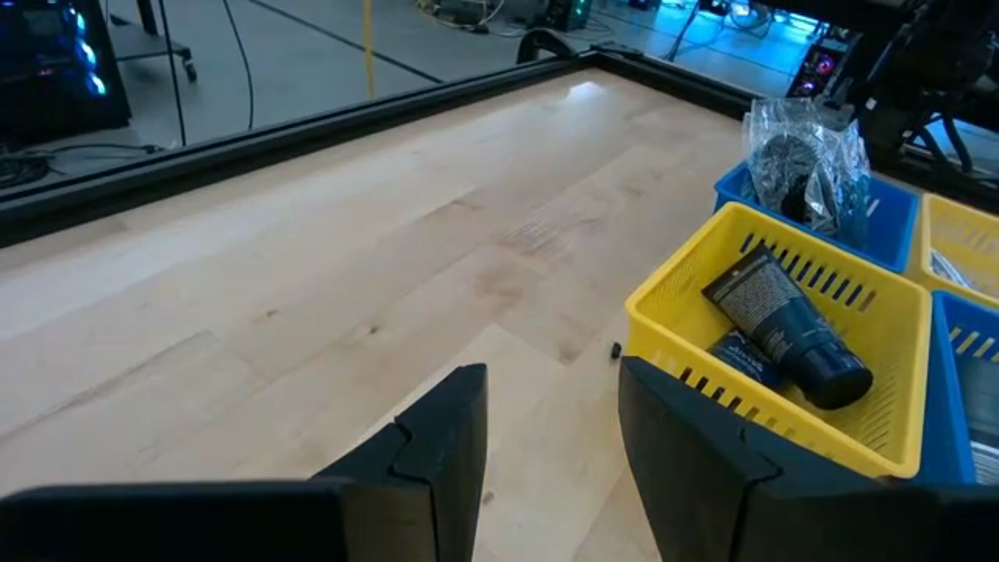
Q1. Which side of the fingers is the yellow tray located at (871, 303) on, and how far over? Report lengths in m. Leave out the unit. Count left as positive.
A1. -0.191

Q2. Along the gripper's pointing direction, would the blue tray located at (893, 202) lie beyond a 0.6 metres advance? Yes or no?
A2. no

Q3. hmm, the blue tray located at (893, 202)... left of my hand or right?
A3. right

